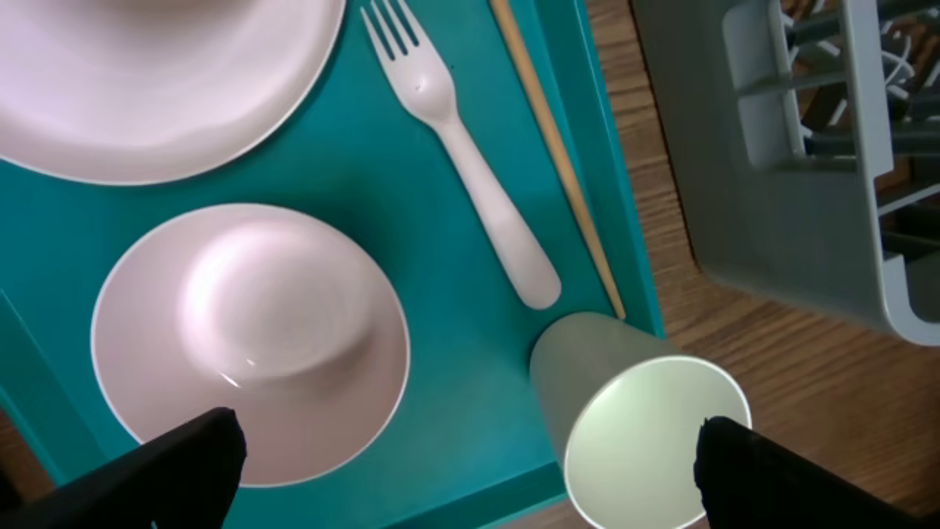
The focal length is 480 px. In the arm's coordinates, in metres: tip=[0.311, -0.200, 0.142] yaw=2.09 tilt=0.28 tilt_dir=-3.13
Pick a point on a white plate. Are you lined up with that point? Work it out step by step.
White plate: pixel (250, 318)
Going straight down, the gripper lands at: (429, 272)
Offset right in the image: about -0.085 m
Offset up in the image: about -0.020 m
Image right, in the arm's axes = (cos(yaw), sin(yaw)) = (cos(2.09), sin(2.09)) = (-0.496, 0.868)
Image up, in the arm's axes = (-sin(yaw), cos(yaw)) = (-0.868, -0.496)
Move = offset right * image right + offset up * image up = -0.085 * (-0.496, 0.868) + (-0.020) * (-0.868, -0.496) = (0.060, -0.064) m
Goal = tip + move = (0.311, -0.200) + (0.060, -0.064) = (0.371, -0.264) m
Length of the move = sqrt(0.060^2 + (-0.064)^2) = 0.088 m
Lined up (within 0.02 m)? 0.088 >= 0.02, so no
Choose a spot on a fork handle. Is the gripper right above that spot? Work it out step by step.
Fork handle: pixel (526, 265)
Going straight down, the gripper lands at: (429, 272)
Offset right in the image: about 0.047 m
Offset up in the image: about 0.004 m
Image right, in the arm's axes = (cos(yaw), sin(yaw)) = (cos(2.09), sin(2.09)) = (-0.496, 0.868)
Image up, in the arm's axes = (-sin(yaw), cos(yaw)) = (-0.868, -0.496)
Move = offset right * image right + offset up * image up = 0.047 * (-0.496, 0.868) + 0.004 * (-0.868, -0.496) = (-0.027, 0.039) m
Goal = tip + move = (0.311, -0.200) + (-0.027, 0.039) = (0.284, -0.161) m
Length of the move = sqrt((-0.027)^2 + 0.039^2) = 0.047 m
Lined up (within 0.02 m)? 0.047 >= 0.02, so no
